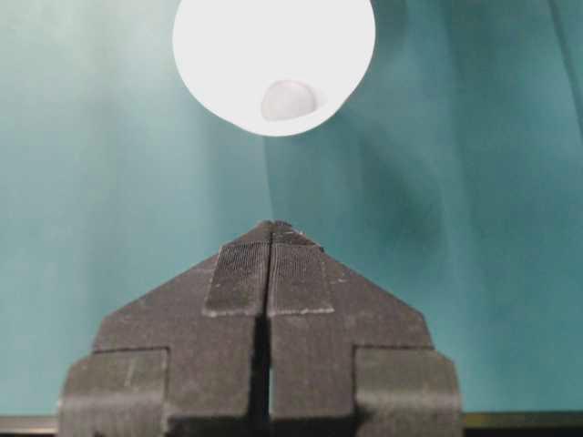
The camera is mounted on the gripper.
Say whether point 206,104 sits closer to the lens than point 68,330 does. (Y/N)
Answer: Y
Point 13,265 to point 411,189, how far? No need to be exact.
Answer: Roughly 8 in
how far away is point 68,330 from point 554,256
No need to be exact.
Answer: Roughly 9 in
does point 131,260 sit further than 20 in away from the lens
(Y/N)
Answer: N
